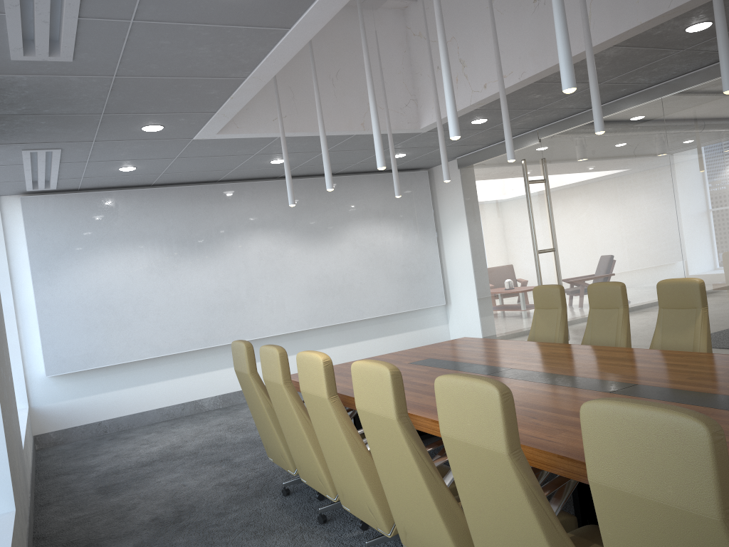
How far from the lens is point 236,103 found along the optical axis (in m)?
5.69

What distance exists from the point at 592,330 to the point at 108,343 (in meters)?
6.47

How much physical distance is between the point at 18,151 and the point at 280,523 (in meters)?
4.49

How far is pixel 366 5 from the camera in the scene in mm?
7349

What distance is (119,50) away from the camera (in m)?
4.14

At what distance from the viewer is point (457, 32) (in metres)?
7.05

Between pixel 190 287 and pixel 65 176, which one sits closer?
pixel 65 176

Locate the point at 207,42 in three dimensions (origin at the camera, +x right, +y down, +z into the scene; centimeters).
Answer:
(-104, -154, 420)

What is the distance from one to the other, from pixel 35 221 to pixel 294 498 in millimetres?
5665

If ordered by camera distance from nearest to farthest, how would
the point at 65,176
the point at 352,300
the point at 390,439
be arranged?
1. the point at 390,439
2. the point at 65,176
3. the point at 352,300

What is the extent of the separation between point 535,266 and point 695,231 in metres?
2.46

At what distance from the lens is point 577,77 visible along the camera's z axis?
255 inches

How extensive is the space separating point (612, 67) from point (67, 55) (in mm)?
4945

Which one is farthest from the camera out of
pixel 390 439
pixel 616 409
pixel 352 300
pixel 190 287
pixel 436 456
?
pixel 352 300

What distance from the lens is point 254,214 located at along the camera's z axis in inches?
394

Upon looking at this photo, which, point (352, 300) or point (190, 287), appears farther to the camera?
point (352, 300)

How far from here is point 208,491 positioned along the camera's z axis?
19.3ft

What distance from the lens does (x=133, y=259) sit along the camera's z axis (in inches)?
360

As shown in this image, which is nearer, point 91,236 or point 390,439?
point 390,439

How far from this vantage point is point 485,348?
6.35 m

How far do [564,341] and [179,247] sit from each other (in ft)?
18.8

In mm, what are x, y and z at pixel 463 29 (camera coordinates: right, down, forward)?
(1086, -2686, 6956)

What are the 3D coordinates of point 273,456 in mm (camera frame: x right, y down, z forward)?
(-799, 1594, 5512)
